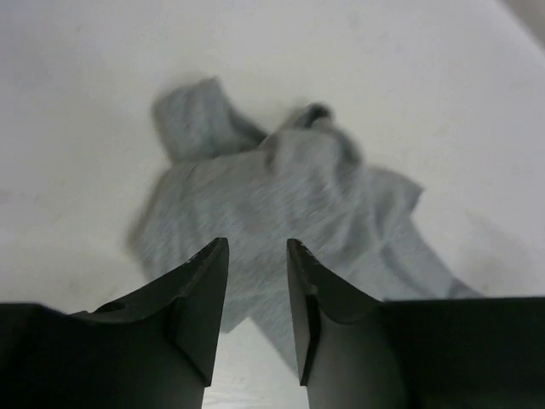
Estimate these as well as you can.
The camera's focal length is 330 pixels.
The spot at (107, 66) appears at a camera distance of 24.1 cm.
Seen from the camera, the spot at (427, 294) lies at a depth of 37.4 cm.
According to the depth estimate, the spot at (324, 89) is 33.9 cm from the camera.
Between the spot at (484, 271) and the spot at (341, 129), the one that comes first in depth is the spot at (341, 129).
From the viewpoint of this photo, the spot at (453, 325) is 3.2 cm away.
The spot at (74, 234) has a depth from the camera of 22.3 cm.
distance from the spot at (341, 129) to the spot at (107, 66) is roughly 22.3 cm
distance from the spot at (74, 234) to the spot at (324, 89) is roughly 26.3 cm
